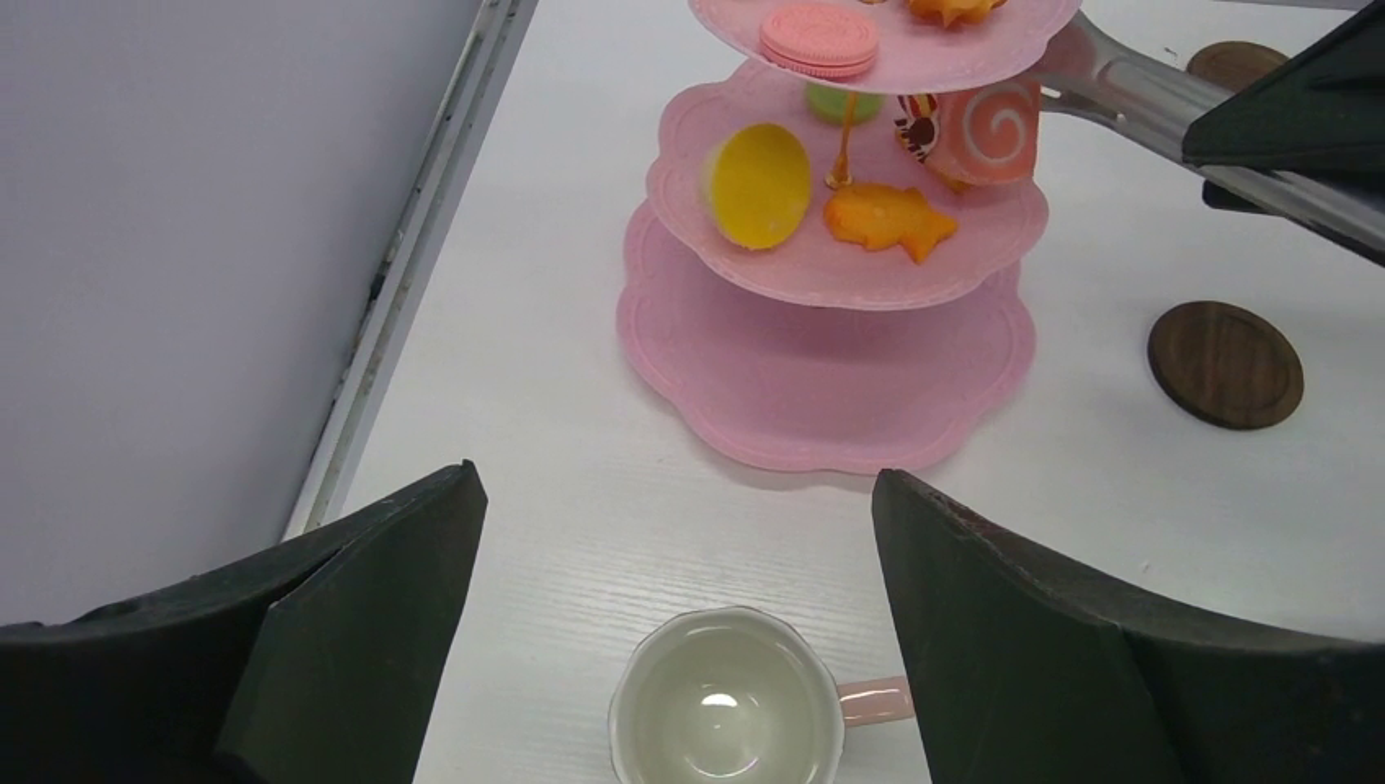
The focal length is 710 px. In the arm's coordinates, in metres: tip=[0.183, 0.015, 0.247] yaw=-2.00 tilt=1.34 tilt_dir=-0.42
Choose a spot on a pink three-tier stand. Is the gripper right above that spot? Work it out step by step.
Pink three-tier stand: at (815, 383)
Spot straight below the gripper: (707, 637)
Offset right in the image ≈ 0.064 m
Offset up in the image ≈ 0.148 m
Image right, in the arm's axes = (cos(yaw), sin(yaw)) = (cos(-2.00), sin(-2.00)) = (-0.416, -0.909)
Image up, in the arm's axes = (-sin(yaw), cos(yaw)) = (0.909, -0.416)
Move = offset right × image right + offset up × image up = 0.064 × (-0.416, -0.909) + 0.148 × (0.909, -0.416) = (0.108, -0.120) m
New position = tip + move = (0.183, 0.015) + (0.108, -0.120) = (0.291, -0.105) m
Length of the move = √(0.108² + (-0.120)²) = 0.161 m
Lined up (within 0.02 m)? 0.161 ≥ 0.02, so no
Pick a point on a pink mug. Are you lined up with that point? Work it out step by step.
Pink mug: at (725, 721)
Spot straight below the gripper: (707, 637)
Offset right in the image ≈ 0.009 m
Offset up in the image ≈ -0.042 m
Image right, in the arm's axes = (cos(yaw), sin(yaw)) = (cos(-2.00), sin(-2.00)) = (-0.416, -0.909)
Image up, in the arm's axes = (-sin(yaw), cos(yaw)) = (0.909, -0.416)
Move = offset right × image right + offset up × image up = 0.009 × (-0.416, -0.909) + (-0.042) × (0.909, -0.416) = (-0.042, 0.009) m
New position = tip + move = (0.183, 0.015) + (-0.042, 0.009) = (0.141, 0.024) m
Length of the move = √((-0.042)² + 0.009²) = 0.043 m
Lined up (within 0.02 m)? 0.043 ≥ 0.02, so no
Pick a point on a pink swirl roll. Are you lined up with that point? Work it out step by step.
Pink swirl roll: at (985, 133)
Spot straight below the gripper: (707, 637)
Offset right in the image ≈ 0.129 m
Offset up in the image ≈ 0.203 m
Image right, in the arm's axes = (cos(yaw), sin(yaw)) = (cos(-2.00), sin(-2.00)) = (-0.416, -0.909)
Image up, in the arm's axes = (-sin(yaw), cos(yaw)) = (0.909, -0.416)
Move = offset right × image right + offset up × image up = 0.129 × (-0.416, -0.909) + 0.203 × (0.909, -0.416) = (0.131, -0.202) m
New position = tip + move = (0.183, 0.015) + (0.131, -0.202) = (0.314, -0.187) m
Length of the move = √(0.131² + (-0.202)²) = 0.241 m
Lined up (within 0.02 m)? 0.241 ≥ 0.02, so no
